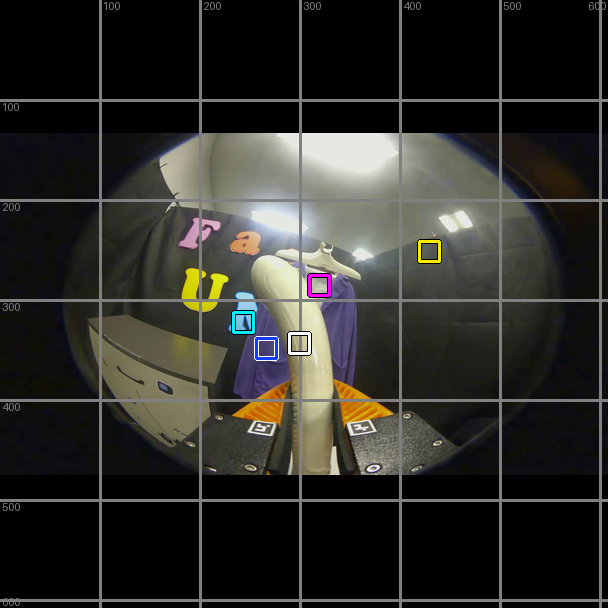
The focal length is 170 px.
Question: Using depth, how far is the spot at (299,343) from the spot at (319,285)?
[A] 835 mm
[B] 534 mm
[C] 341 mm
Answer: [B]

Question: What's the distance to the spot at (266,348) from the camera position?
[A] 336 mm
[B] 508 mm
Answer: [B]

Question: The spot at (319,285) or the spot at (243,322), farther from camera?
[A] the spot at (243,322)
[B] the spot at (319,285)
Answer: [A]

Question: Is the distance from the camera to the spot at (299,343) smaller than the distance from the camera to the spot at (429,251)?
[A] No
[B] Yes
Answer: [B]

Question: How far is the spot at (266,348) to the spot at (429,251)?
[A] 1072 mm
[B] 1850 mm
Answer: [A]

